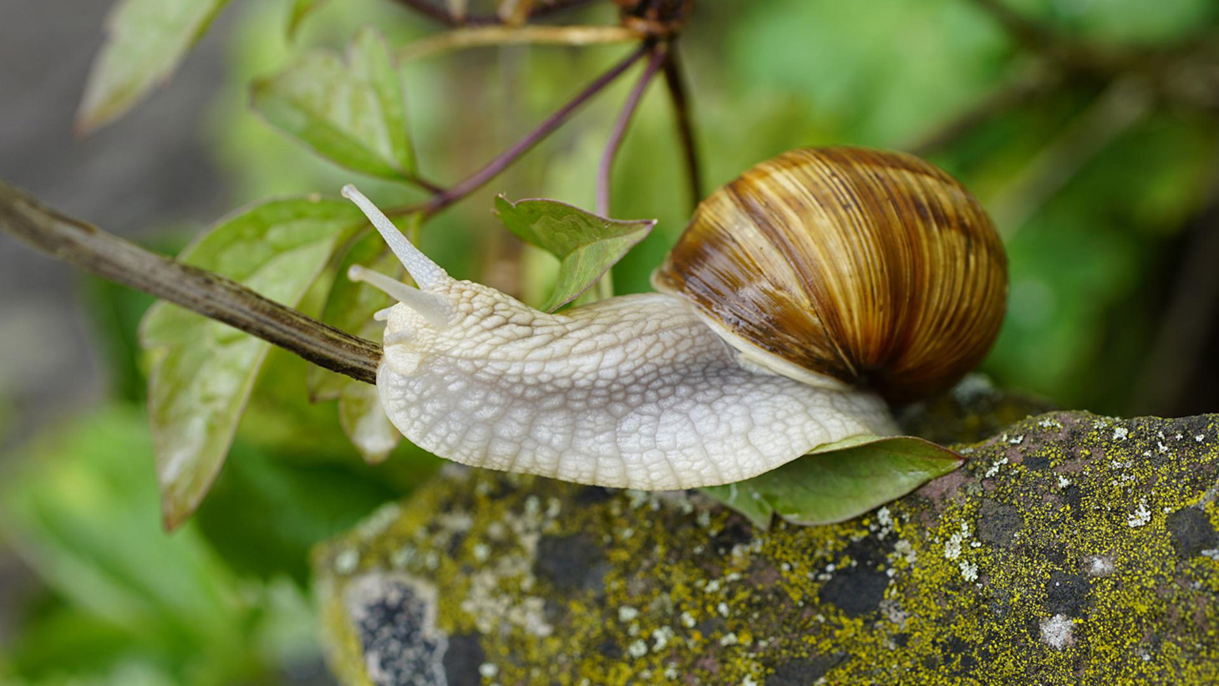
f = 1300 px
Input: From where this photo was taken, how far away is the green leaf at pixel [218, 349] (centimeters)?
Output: 16.0 centimeters.
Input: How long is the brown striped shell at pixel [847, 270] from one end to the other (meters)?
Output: 0.039 meters.
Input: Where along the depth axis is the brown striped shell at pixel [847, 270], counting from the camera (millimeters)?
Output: 150 millimeters.
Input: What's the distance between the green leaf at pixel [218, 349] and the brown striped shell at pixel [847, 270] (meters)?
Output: 0.076 meters.
